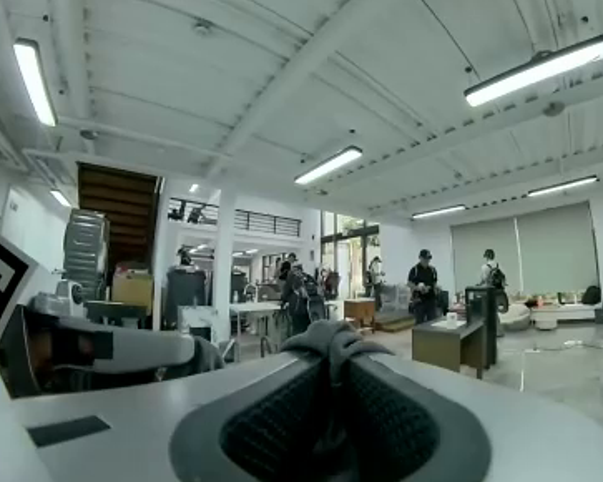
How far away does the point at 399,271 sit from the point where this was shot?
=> From the viewpoint of this photo, the point at 399,271 is 5.37 meters away.
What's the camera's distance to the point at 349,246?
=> The depth of the point at 349,246 is 5.23 meters.
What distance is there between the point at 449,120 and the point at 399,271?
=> In the real scene, the point at 449,120 and the point at 399,271 are separated by 3.70 meters, point to point.
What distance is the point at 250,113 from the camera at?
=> The range from the camera to the point at 250,113 is 2.44 meters.
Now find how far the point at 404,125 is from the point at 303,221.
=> The estimated distance from the point at 404,125 to the point at 303,221 is 2.94 meters.
